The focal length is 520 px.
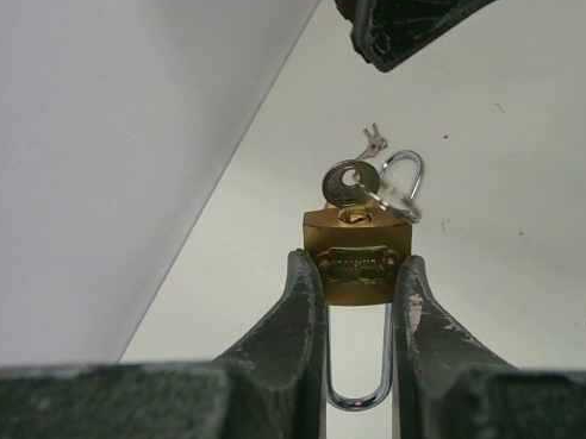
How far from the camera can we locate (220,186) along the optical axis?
79.2cm

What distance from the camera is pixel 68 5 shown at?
0.648 meters

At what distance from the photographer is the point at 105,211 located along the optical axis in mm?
744

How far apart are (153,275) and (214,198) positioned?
0.487 feet

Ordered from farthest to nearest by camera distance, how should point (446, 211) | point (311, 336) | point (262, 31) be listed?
point (262, 31) → point (446, 211) → point (311, 336)

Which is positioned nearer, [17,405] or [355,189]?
[17,405]

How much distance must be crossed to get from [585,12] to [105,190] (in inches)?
24.68

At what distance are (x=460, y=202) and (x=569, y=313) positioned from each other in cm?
15.3

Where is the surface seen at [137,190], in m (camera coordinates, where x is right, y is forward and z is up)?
(-0.213, 0.762, 0.041)

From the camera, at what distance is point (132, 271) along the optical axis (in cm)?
79.1

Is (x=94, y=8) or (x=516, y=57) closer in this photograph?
(x=516, y=57)

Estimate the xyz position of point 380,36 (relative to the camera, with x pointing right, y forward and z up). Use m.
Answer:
(0.021, 0.120, 0.044)

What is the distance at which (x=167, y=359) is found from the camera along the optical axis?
2.356 ft

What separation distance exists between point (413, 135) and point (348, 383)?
21.07 inches

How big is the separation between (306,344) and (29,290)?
2.362ft

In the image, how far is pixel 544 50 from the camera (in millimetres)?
492

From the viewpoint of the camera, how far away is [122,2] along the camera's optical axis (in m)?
0.680

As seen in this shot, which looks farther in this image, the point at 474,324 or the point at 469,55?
the point at 469,55

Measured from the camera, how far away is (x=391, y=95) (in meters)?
0.618

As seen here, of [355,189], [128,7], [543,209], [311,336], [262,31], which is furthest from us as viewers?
[262,31]

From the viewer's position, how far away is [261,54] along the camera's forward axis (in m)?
0.808

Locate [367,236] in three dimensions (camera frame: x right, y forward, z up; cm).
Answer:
(2.0, 13.5, -0.4)

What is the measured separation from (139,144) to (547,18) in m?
0.544
